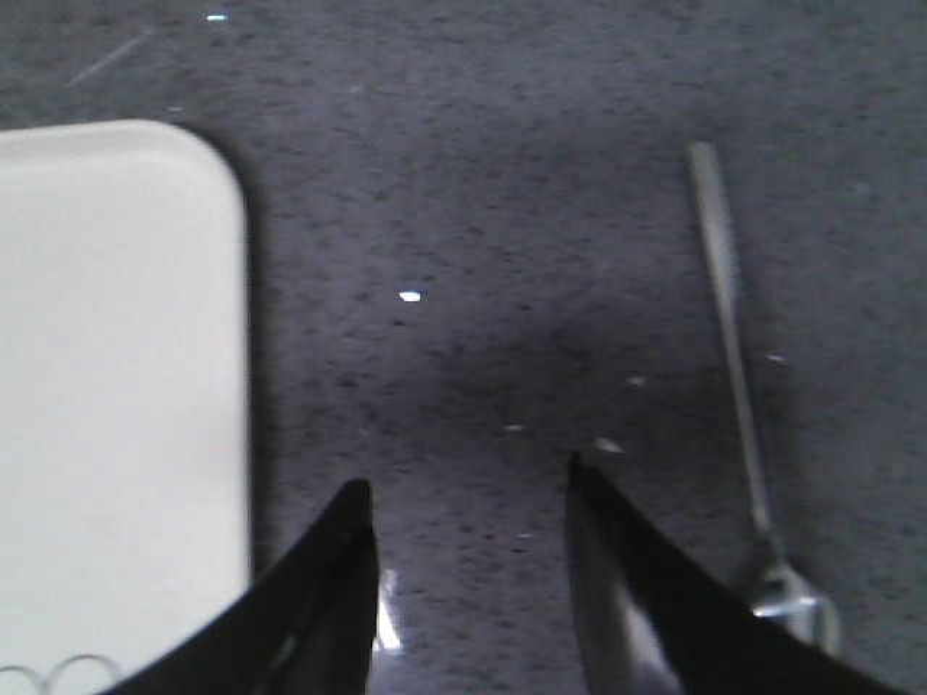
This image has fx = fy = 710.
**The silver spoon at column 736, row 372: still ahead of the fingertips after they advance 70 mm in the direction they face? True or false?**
True.

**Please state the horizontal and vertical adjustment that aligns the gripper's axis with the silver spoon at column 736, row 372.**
0.085 m to the right, 0.022 m down.

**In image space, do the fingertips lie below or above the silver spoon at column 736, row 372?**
Below.

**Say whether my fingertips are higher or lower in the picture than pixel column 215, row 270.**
Lower.

